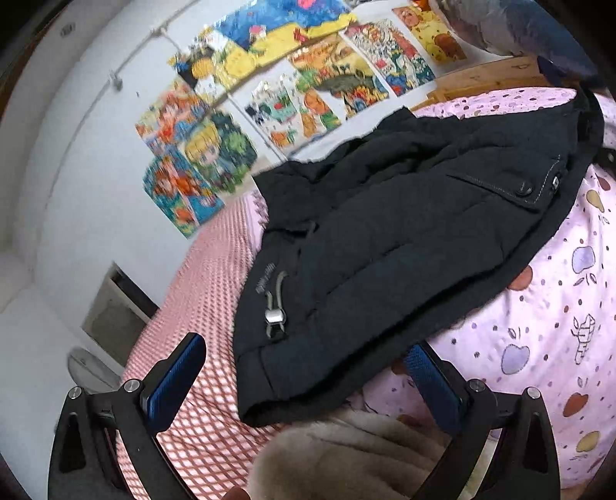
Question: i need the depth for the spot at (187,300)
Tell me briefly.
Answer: Roughly 0.329 meters.

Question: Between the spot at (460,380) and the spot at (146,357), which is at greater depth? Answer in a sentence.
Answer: It's the spot at (146,357).

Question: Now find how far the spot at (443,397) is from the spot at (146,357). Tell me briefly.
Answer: About 0.339 meters.

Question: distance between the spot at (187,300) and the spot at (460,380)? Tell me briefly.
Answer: About 0.352 meters, straight-line.

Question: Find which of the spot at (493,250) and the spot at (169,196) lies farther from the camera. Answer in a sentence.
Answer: The farther one is the spot at (169,196).

